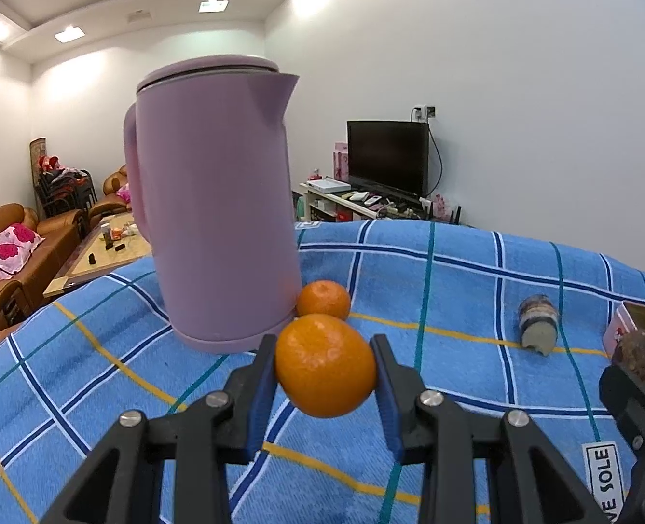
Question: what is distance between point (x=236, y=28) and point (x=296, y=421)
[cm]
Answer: roughly 486.8 cm

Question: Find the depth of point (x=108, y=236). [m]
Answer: Depth: 1.420 m.

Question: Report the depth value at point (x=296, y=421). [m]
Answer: Depth: 0.169 m.

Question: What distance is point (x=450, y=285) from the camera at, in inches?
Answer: Maybe 10.7 in.

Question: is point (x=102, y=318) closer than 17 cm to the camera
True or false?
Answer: false

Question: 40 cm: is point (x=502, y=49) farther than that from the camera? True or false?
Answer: true

